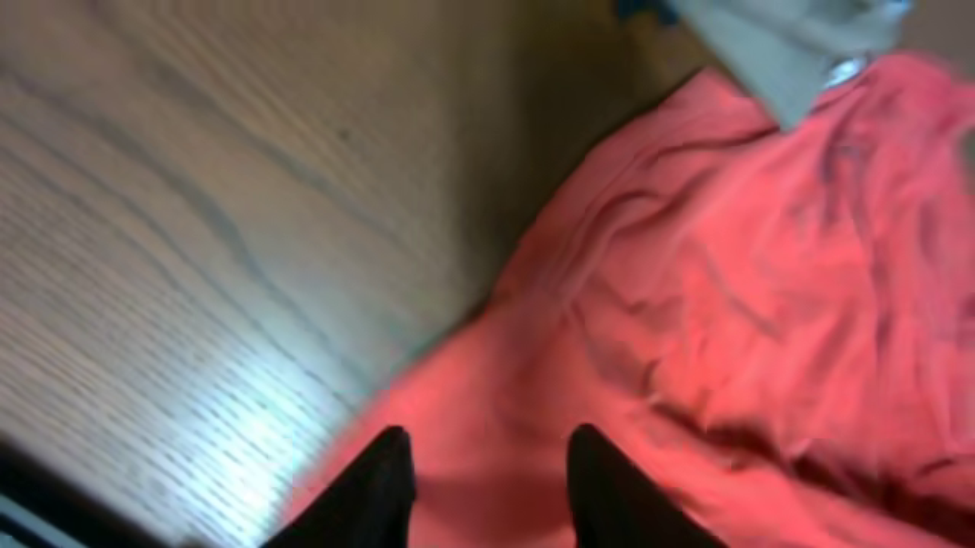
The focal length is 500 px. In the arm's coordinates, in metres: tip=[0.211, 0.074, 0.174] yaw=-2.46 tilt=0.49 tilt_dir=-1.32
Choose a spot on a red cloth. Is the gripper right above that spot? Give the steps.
Red cloth: at (728, 314)
Spot straight below the gripper: (416, 329)
Error right in the picture ≈ 0.195 m
Error up in the picture ≈ 0.008 m
Picture right, in the arm's axes = (cos(yaw), sin(yaw)) = (cos(-2.46), sin(-2.46)) = (-0.777, -0.630)
Picture up, in the arm's axes = (-sin(yaw), cos(yaw)) = (0.630, -0.777)
Move = error right × picture right + error up × picture up = 0.195 × (-0.777, -0.630) + 0.008 × (0.630, -0.777) = (-0.146, -0.129) m
New position = tip + move = (0.211, 0.074) + (-0.146, -0.129) = (0.065, -0.055) m
Distance to move = √((-0.146)² + (-0.129)²) = 0.195 m
Lined up (within 0.02 m)? 0.195 ≥ 0.02, so no
